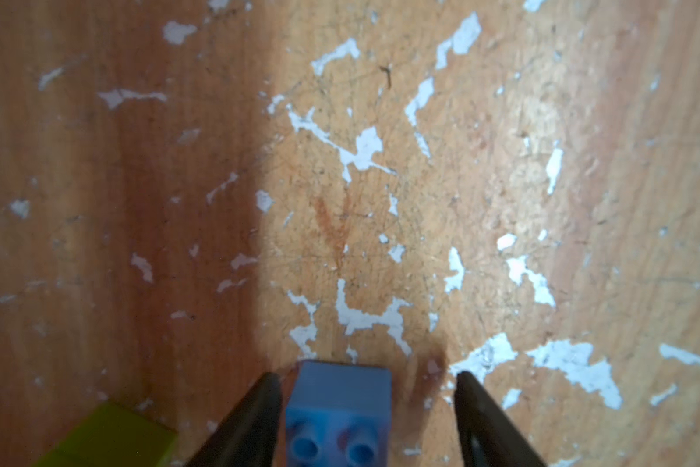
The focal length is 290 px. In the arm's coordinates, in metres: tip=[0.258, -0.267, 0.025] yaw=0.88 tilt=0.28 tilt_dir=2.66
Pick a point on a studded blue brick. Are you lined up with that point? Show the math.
Studded blue brick: pixel (338, 413)
Spot straight below the gripper: (365, 386)
Error right in the image ≈ -0.007 m
Error up in the image ≈ -0.001 m
Image right, in the arm's axes = (cos(yaw), sin(yaw)) = (cos(0.88), sin(0.88)) = (0.637, 0.771)
Image up, in the arm's axes = (-sin(yaw), cos(yaw)) = (-0.771, 0.637)
Move = error right × image right + error up × image up = -0.007 × (0.637, 0.771) + (-0.001) × (-0.771, 0.637) = (-0.004, -0.006) m
Target = tip + move = (0.258, -0.267) + (-0.004, -0.006) = (0.254, -0.273) m
Distance to move = √((-0.004)² + (-0.006)²) = 0.007 m
Lined up (within 0.02 m)? 0.007 < 0.02, so yes
